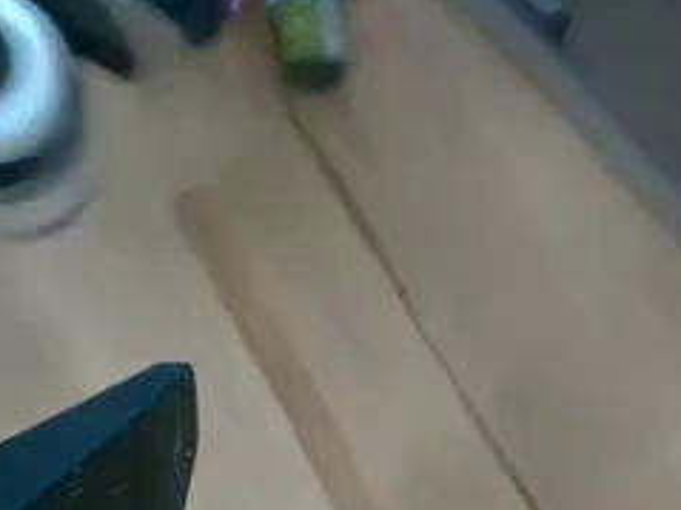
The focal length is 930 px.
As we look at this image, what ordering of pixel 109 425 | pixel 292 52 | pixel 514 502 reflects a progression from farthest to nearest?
pixel 292 52 → pixel 514 502 → pixel 109 425

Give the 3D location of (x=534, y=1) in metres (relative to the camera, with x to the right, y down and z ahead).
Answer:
(0.053, -0.069, 0.247)

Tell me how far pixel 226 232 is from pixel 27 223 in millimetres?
105

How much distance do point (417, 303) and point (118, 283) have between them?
0.089 m

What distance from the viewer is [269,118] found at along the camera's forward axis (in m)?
0.279

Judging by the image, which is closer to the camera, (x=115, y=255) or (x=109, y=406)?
(x=109, y=406)

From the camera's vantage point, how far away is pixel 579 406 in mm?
240

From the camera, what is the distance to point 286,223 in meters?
0.271

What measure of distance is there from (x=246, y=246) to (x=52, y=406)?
0.072 meters

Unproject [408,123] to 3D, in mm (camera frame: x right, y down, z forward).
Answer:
(20, -38, 268)

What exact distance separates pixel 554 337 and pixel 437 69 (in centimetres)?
8.5

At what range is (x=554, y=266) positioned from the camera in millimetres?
249

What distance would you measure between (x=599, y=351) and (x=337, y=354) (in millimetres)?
72

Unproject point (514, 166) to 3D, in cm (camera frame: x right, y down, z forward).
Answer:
(4.9, -2.5, 25.8)

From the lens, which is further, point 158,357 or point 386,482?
point 158,357

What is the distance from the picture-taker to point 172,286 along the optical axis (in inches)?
10.87

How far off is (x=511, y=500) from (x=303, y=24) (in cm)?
14.1

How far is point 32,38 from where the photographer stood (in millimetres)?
155

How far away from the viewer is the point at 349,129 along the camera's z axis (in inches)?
10.71

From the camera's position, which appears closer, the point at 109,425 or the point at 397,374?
the point at 109,425

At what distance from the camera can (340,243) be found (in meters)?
0.266

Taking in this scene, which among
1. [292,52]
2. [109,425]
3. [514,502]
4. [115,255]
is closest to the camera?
[109,425]

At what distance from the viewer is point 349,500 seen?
25.1cm
